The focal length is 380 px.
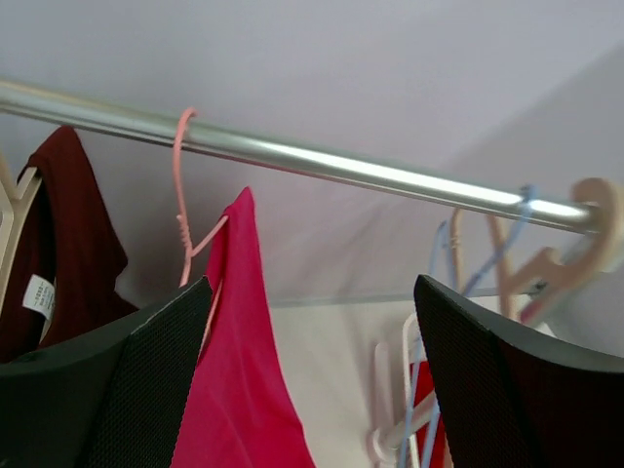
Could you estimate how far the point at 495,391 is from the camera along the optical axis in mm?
82

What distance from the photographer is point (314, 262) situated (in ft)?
2.396

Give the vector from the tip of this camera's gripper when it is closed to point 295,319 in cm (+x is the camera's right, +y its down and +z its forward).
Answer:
(-3.8, 15.0, 62.7)

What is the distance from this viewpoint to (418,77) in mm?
494

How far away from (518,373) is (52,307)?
1.140 feet

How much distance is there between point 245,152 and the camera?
213mm

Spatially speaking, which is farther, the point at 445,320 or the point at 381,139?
the point at 381,139

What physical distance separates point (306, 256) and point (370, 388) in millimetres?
272

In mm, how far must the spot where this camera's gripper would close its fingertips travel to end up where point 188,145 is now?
115

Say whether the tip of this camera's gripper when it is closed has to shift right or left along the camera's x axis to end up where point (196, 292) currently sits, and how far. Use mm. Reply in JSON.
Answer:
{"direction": "left", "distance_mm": 39}

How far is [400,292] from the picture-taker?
87.5cm

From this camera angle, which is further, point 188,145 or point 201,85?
point 201,85

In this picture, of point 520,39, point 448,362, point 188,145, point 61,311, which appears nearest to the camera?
point 448,362

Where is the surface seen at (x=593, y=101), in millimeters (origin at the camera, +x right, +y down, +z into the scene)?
(431, -210, 585)

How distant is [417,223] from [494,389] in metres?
0.648

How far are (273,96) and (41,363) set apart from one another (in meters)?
0.451

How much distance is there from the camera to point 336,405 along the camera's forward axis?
2.204ft

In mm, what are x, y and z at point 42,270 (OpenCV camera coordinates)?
(-225, 28, 311)

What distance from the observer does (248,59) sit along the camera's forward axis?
43.5 cm

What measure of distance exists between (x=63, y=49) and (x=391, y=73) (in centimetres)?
36.9

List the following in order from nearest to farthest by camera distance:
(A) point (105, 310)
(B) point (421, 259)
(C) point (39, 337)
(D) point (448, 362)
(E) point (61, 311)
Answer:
(D) point (448, 362) → (C) point (39, 337) → (E) point (61, 311) → (A) point (105, 310) → (B) point (421, 259)

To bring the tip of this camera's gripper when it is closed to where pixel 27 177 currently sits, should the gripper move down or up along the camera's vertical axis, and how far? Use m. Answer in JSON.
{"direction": "up", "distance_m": 0.064}

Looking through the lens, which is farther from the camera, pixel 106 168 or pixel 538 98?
pixel 538 98

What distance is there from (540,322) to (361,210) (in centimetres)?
36.5

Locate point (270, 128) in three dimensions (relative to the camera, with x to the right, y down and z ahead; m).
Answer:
(-0.059, -0.144, 0.504)

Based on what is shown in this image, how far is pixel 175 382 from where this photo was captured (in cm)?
11.1

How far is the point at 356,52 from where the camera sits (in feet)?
1.489
